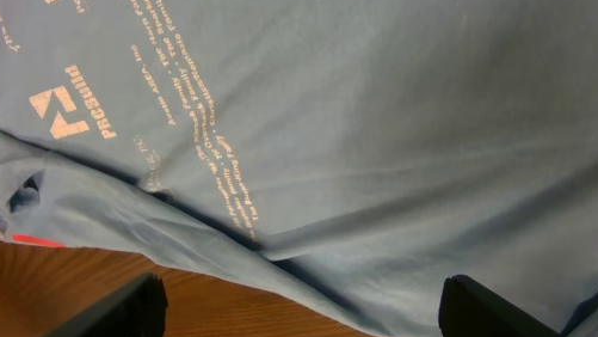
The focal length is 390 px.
please estimate depth for pixel 246,142
I need it in cm. No need to be exact.
25
Does the camera see pixel 277,246 from a shorter distance than pixel 140,280?
No.
Need depth of pixel 347,334 from the camera. I need it in cm. No need to be exact.
31
